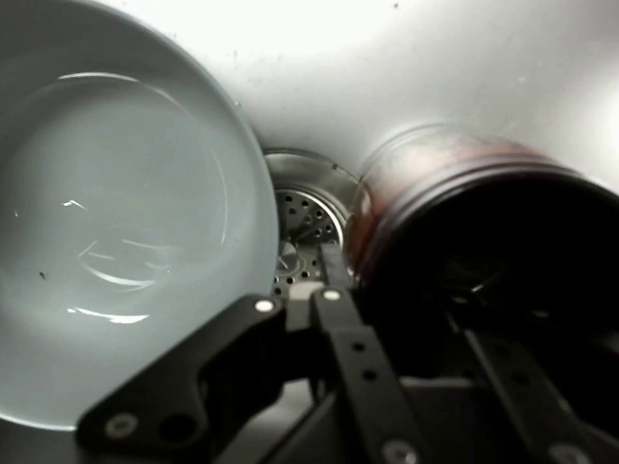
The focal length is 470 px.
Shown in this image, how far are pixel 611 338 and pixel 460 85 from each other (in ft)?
0.50

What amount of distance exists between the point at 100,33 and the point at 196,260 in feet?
0.39

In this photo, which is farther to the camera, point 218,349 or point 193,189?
point 193,189

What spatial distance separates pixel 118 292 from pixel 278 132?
0.413 feet

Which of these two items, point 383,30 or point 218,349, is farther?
point 383,30

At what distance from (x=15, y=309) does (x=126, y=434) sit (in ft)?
0.68

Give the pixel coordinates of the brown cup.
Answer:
(488,212)

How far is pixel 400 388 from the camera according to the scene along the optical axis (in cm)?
8.8

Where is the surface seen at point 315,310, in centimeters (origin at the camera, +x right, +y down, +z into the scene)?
(0.1, 2.0, 12.1)

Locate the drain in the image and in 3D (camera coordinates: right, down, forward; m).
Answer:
[306, 207], at (-0.002, -0.013, 0.253)

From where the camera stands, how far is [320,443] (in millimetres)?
81

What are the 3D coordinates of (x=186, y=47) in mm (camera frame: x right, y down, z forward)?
(-61, -91, 229)

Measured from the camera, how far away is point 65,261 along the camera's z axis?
254 millimetres

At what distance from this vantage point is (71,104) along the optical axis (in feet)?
0.76

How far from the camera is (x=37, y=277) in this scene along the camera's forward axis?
9.92 inches

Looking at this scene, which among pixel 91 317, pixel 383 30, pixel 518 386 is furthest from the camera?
pixel 91 317

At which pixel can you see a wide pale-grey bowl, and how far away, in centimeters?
(113, 194), 24.7 centimeters

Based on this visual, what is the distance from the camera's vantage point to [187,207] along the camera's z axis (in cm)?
24.8

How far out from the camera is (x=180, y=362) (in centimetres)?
9.5

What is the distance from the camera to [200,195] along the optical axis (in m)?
0.25
